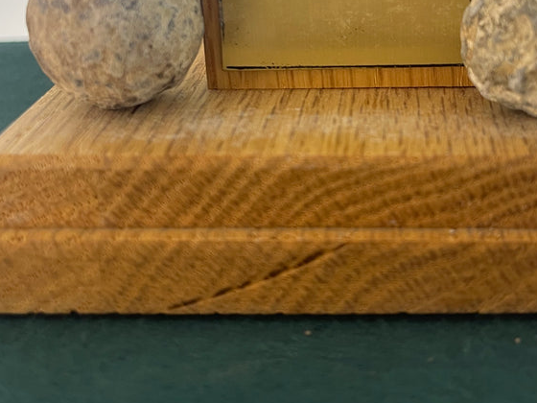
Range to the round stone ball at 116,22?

Roughly 135 millimeters.

